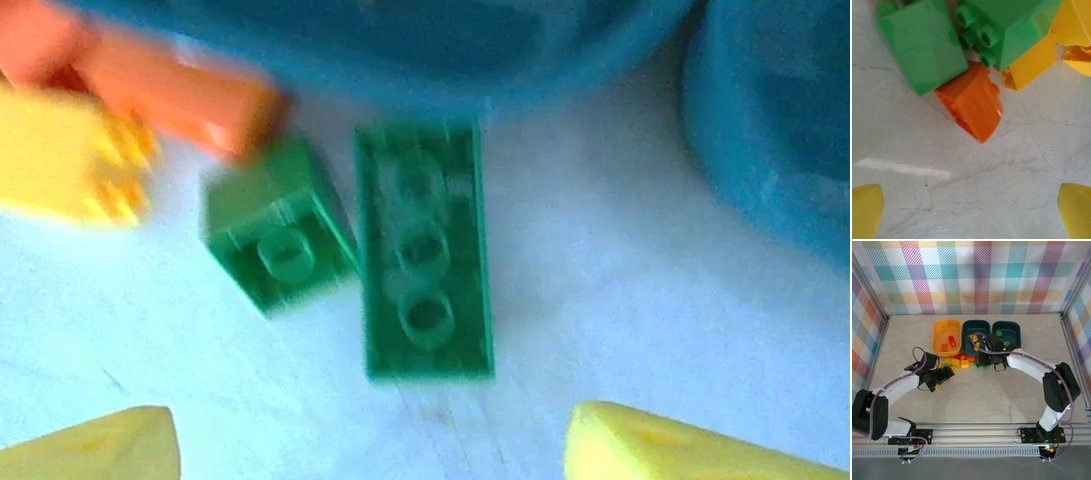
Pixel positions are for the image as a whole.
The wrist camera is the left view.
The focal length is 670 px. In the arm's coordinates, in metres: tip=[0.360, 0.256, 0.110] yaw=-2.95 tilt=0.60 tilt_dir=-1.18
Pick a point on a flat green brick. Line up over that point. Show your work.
Flat green brick: at (423, 247)
Going straight down, the gripper lands at: (409, 367)
Offset right in the image ≈ 0.005 m
Offset up in the image ≈ 0.030 m
Image right, in the arm's axes = (cos(yaw), sin(yaw)) = (cos(-2.95), sin(-2.95)) = (-0.982, -0.190)
Image up, in the arm's axes = (-sin(yaw), cos(yaw)) = (0.190, -0.982)
Move = offset right × image right + offset up × image up = 0.005 × (-0.982, -0.190) + 0.030 × (0.190, -0.982) = (0.001, -0.030) m
New position = tip + move = (0.360, 0.256) + (0.001, -0.030) = (0.361, 0.226) m
Length of the move = √(0.001² + (-0.030)²) = 0.030 m
Lined up before the move (within 0.02 m)? 0.030 ≥ 0.02, so no
